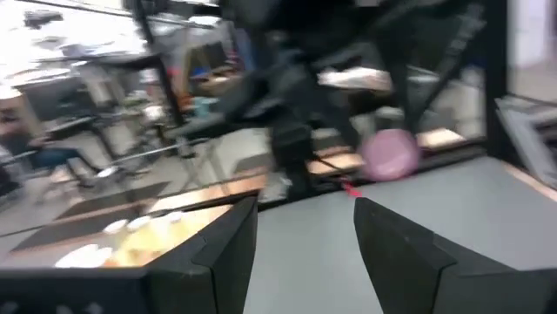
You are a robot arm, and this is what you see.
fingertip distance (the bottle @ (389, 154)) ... 5.7 centimetres
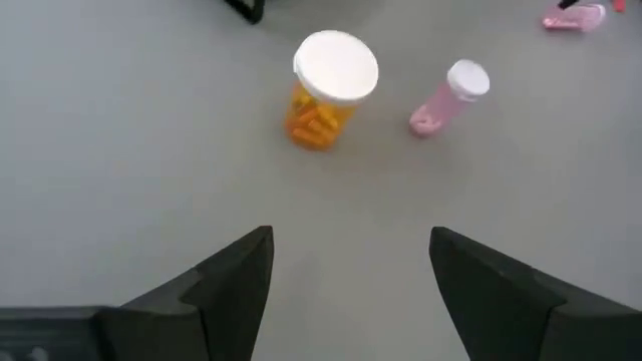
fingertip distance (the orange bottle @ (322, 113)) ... 9.2 centimetres
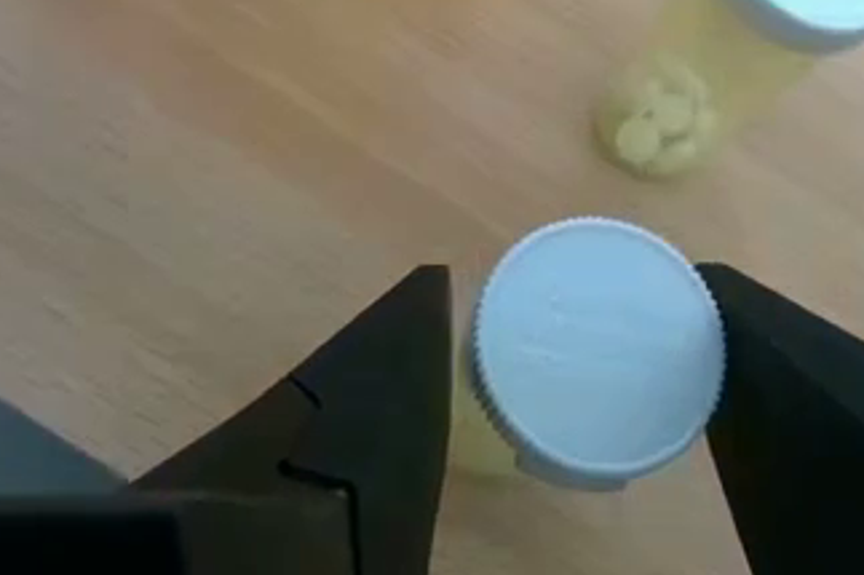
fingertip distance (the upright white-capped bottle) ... 1.7 centimetres
